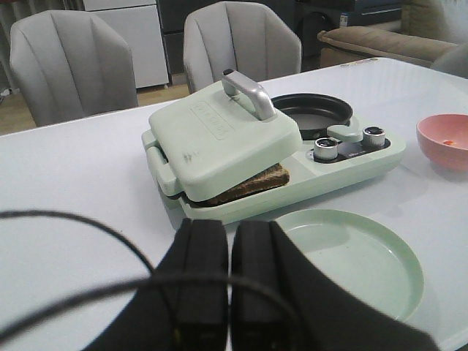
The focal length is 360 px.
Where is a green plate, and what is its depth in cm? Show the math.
Location: (360, 254)
Edges: (297, 211), (421, 296)
Size in the image = √((421 - 297)² + (296 - 211)²) = 150 px
Actual size ≈ 16.8 cm
Depth = focal length · actual size / size in the image = 360 · 16.8 / 150 = 40.3 cm
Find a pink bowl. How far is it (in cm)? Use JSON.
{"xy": [442, 133], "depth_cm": 61.4}
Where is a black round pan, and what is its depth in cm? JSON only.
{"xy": [314, 111], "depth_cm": 67.6}
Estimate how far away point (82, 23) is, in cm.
157.4
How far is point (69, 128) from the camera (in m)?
0.826
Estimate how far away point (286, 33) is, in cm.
138.9
